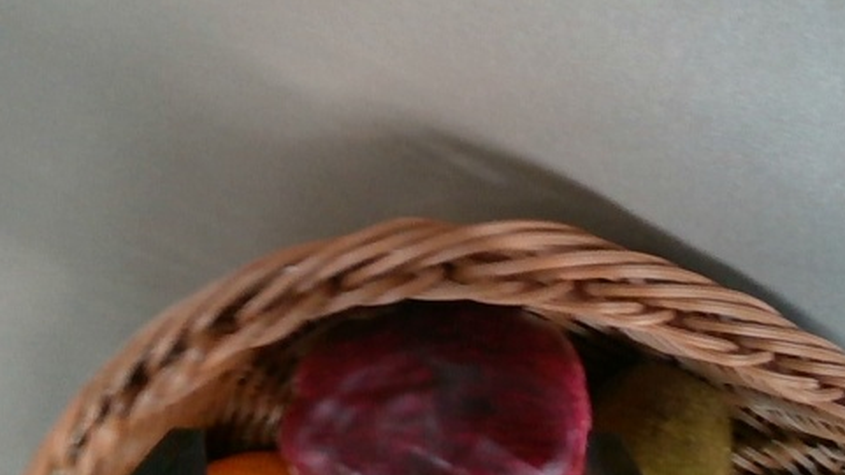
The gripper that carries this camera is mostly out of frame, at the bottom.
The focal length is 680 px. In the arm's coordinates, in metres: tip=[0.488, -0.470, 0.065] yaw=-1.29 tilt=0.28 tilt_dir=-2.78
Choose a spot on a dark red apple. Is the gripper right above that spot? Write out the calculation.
Dark red apple: pixel (441, 438)
Going straight down, the gripper lands at: (395, 472)
Gap right in the picture ≈ 0.011 m
Gap up in the picture ≈ 0.010 m
Picture right, in the arm's axes = (cos(yaw), sin(yaw)) = (cos(-1.29), sin(-1.29)) = (0.277, -0.961)
Picture up, in the arm's axes = (-sin(yaw), cos(yaw)) = (0.961, 0.277)
Move = gap right * picture right + gap up * picture up = 0.011 * (0.277, -0.961) + 0.010 * (0.961, 0.277) = (0.013, -0.008) m
Goal = tip + move = (0.488, -0.470) + (0.013, -0.008) = (0.501, -0.478) m
Distance to move = sqrt(0.013^2 + (-0.008)^2) = 0.015 m
Lined up (within 0.02 m)? 0.015 < 0.02, so yes
